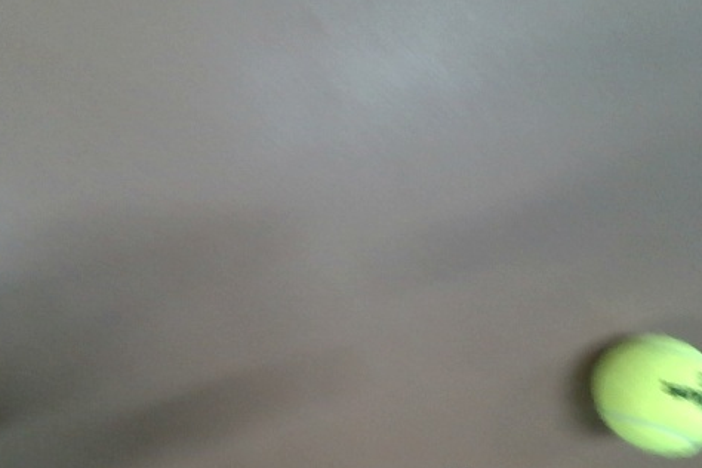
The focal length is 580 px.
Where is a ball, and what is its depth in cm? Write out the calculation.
Location: (662, 397)
Endpoints: (636, 446), (687, 344)
Span in the image = √((687 - 636)² + (446 - 344)²) = 114 px
Actual span ≈ 6.7 cm
Distance from the camera = focal length × actual span / span in the image = 580 × 6.7 / 114 = 34.1 cm
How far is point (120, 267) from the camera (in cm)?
32.2
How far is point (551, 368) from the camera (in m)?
0.370
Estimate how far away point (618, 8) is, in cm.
33.1
